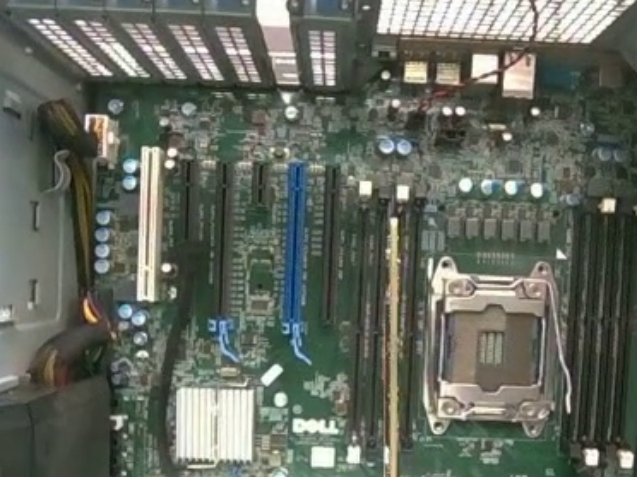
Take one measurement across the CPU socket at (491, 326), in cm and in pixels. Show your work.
Physical size ≈ 8.4 cm
Endpoints: (488, 420), (494, 275)
Size in the image = √((494 − 488)² + (420 − 275)²) = 145 px
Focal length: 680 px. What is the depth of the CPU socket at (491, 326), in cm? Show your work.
Depth = focal length × physical size ÷ size in the image = 680 × 8.4 ÷ 145 = 39.4 cm
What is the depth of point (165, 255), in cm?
38.4
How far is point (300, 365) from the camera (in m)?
0.392
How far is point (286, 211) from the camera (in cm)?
38.6
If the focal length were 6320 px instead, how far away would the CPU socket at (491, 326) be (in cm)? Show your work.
Depth = focal length × physical size ÷ size in the image = 6320 × 8.4 ÷ 145 = 366.1 cm
